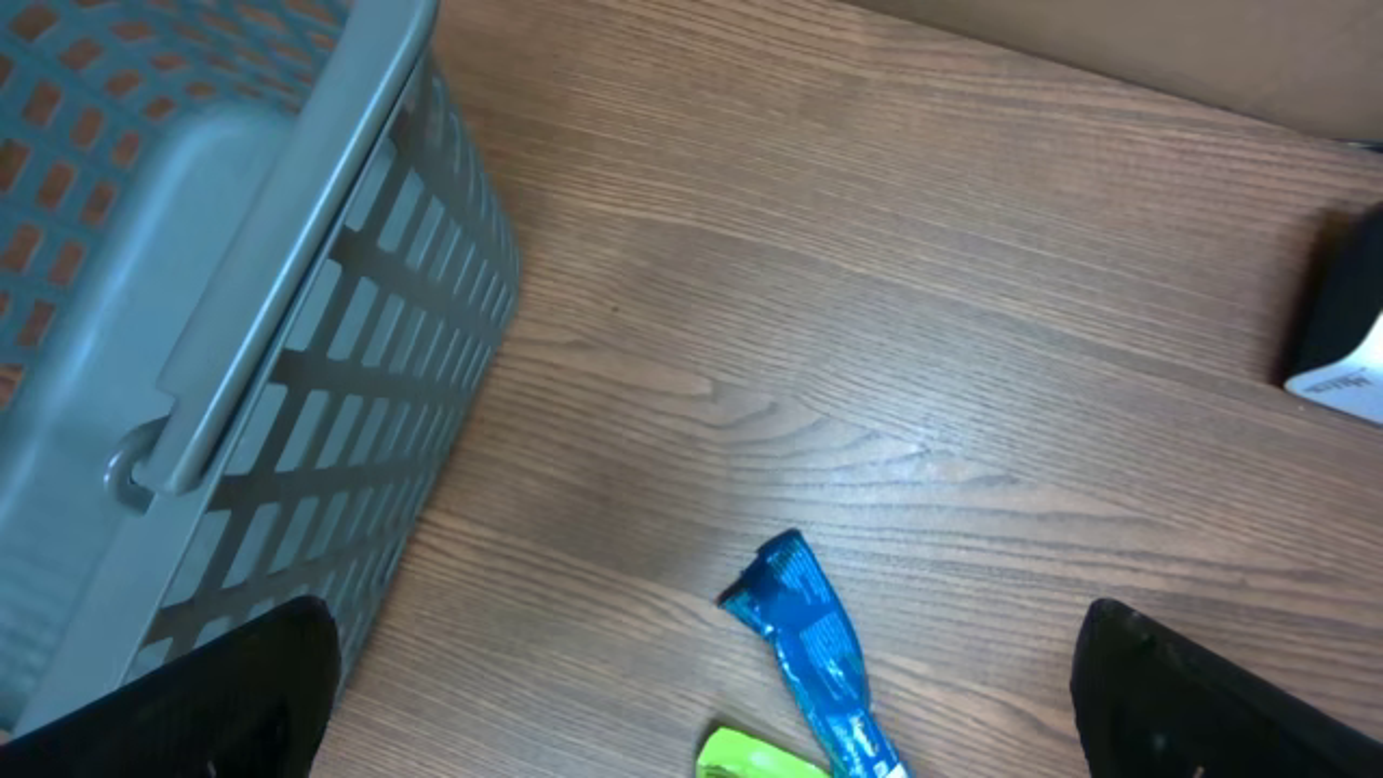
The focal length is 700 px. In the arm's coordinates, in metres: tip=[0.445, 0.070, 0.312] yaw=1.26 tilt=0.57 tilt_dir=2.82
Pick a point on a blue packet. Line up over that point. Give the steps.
Blue packet: pixel (781, 597)
Going straight down, the gripper lands at: (689, 513)
Error right in the picture: about 0.050 m
Error up in the picture: about -0.044 m
Picture right, in the arm's axes = (cos(yaw), sin(yaw)) = (cos(1.26), sin(1.26)) = (0.306, 0.952)
Picture up, in the arm's axes = (-sin(yaw), cos(yaw)) = (-0.952, 0.306)
Move = error right * picture right + error up * picture up = 0.050 * (0.306, 0.952) + (-0.044) * (-0.952, 0.306) = (0.057, 0.034) m
New position = tip + move = (0.445, 0.070) + (0.057, 0.034) = (0.502, 0.104) m
Length of the move = sqrt(0.057^2 + 0.034^2) = 0.066 m
Lined up before the move (within 0.02 m)? 0.066 >= 0.02, so no
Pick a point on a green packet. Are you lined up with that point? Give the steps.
Green packet: pixel (731, 744)
Going straight down, the gripper lands at: (689, 513)
Error right in the picture: about 0.024 m
Error up in the picture: about -0.128 m
Picture right, in the arm's axes = (cos(yaw), sin(yaw)) = (cos(1.26), sin(1.26)) = (0.306, 0.952)
Picture up, in the arm's axes = (-sin(yaw), cos(yaw)) = (-0.952, 0.306)
Move = error right * picture right + error up * picture up = 0.024 * (0.306, 0.952) + (-0.128) * (-0.952, 0.306) = (0.129, -0.016) m
New position = tip + move = (0.445, 0.070) + (0.129, -0.016) = (0.574, 0.054) m
Length of the move = sqrt(0.129^2 + (-0.016)^2) = 0.130 m
Lined up (within 0.02 m)? 0.130 >= 0.02, so no
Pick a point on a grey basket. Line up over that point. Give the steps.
Grey basket: pixel (262, 262)
Going straight down, the gripper lands at: (689, 513)
Error right in the picture: about -0.088 m
Error up in the picture: about 0.065 m
Picture right, in the arm's axes = (cos(yaw), sin(yaw)) = (cos(1.26), sin(1.26)) = (0.306, 0.952)
Picture up, in the arm's axes = (-sin(yaw), cos(yaw)) = (-0.952, 0.306)
Move = error right * picture right + error up * picture up = -0.088 * (0.306, 0.952) + 0.065 * (-0.952, 0.306) = (-0.089, -0.064) m
New position = tip + move = (0.445, 0.070) + (-0.089, -0.064) = (0.356, 0.006) m
Length of the move = sqrt((-0.089)^2 + (-0.064)^2) = 0.110 m
Lined up before the move (within 0.02 m)? 0.110 >= 0.02, so no
